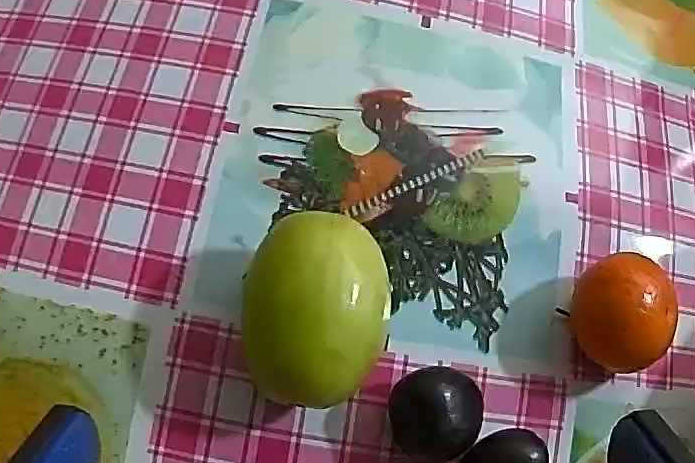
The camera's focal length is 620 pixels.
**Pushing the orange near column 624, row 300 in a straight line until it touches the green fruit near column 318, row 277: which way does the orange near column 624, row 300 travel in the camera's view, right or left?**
left

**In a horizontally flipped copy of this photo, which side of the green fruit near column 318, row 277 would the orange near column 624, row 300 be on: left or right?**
left

